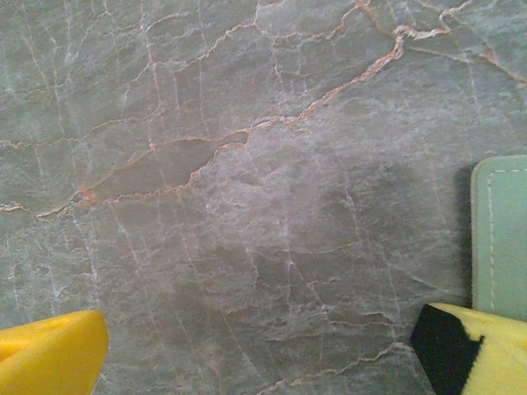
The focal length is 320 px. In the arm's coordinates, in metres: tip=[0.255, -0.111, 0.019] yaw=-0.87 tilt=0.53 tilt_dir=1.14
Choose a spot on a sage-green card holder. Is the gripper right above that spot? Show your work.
Sage-green card holder: pixel (498, 192)
Spot straight below the gripper: (272, 305)
Offset right in the picture ~ 0.064 m
Offset up in the picture ~ 0.035 m
Picture right, in the arm's axes = (cos(yaw), sin(yaw)) = (cos(-0.87), sin(-0.87)) = (0.645, -0.764)
Picture up, in the arm's axes = (-sin(yaw), cos(yaw)) = (0.764, 0.645)
Move = offset right * picture right + offset up * picture up = 0.064 * (0.645, -0.764) + 0.035 * (0.764, 0.645) = (0.068, -0.026) m
Target = tip + move = (0.255, -0.111) + (0.068, -0.026) = (0.323, -0.137) m
Distance to move = sqrt(0.068**2 + (-0.026)**2) = 0.073 m
Lined up (within 0.02 m)? 0.073 >= 0.02, so no
